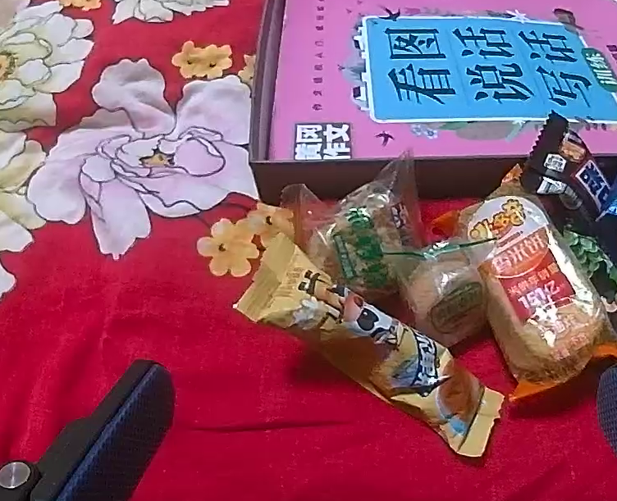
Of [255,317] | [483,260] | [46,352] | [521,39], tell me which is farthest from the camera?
[521,39]

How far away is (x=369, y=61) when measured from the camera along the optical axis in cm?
31.2

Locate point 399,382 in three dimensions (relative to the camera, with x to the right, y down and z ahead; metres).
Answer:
(0.034, 0.051, 0.188)

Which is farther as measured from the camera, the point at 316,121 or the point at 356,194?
the point at 316,121

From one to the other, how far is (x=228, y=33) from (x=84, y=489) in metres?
0.315

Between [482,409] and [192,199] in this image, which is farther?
[192,199]

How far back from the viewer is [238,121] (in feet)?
0.956

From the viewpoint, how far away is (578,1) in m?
0.341

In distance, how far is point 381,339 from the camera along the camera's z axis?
0.591ft

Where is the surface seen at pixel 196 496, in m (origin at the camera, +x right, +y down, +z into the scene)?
(-0.048, 0.098, 0.183)

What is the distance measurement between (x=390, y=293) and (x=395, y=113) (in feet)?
0.402

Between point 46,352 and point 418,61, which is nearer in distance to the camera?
point 46,352

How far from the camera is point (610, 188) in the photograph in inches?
8.21

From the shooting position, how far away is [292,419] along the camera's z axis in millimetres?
197

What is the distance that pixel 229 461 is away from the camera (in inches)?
7.49

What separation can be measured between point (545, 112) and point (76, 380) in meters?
0.298

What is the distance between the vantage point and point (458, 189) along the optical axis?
0.236 m

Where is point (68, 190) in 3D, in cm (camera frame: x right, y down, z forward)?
(-13.9, -3.2, 26.6)

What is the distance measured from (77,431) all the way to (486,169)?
204mm

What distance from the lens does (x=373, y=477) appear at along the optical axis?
7.21 inches

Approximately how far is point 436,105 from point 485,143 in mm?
40

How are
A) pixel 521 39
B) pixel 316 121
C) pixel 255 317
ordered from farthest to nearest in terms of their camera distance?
pixel 521 39, pixel 316 121, pixel 255 317

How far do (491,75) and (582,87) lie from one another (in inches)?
2.57
